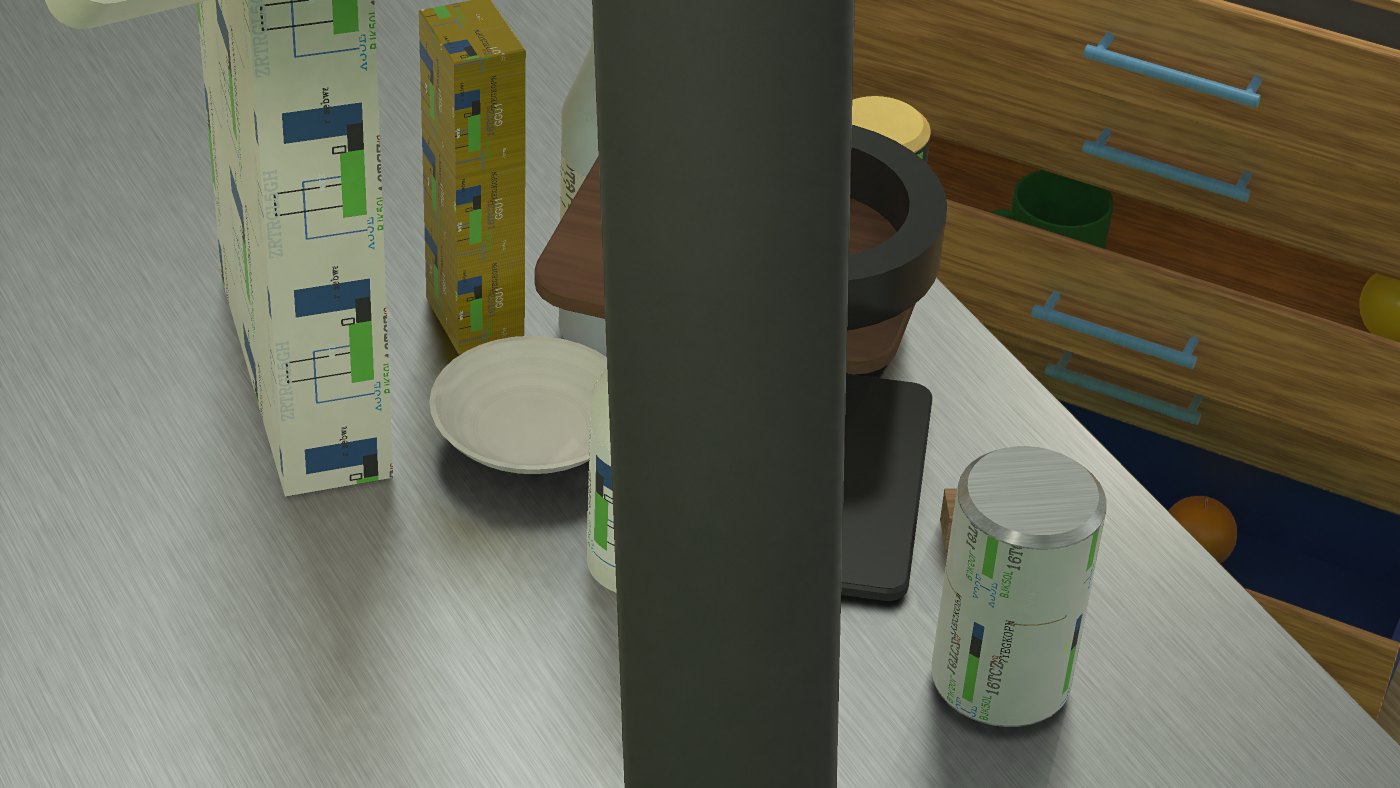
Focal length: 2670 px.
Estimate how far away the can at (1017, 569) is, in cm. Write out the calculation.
Actual span ≈ 13.2 cm
Endpoints: (987, 723), (1041, 448)
Span in the image = √((1041 − 987)² + (723 − 448)²) = 280 px
Depth = focal length × actual span ÷ span in the image = 2670 × 13.2 ÷ 280 = 125.9 cm
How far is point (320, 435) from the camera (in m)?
1.310
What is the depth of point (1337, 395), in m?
2.273
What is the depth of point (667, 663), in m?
0.779
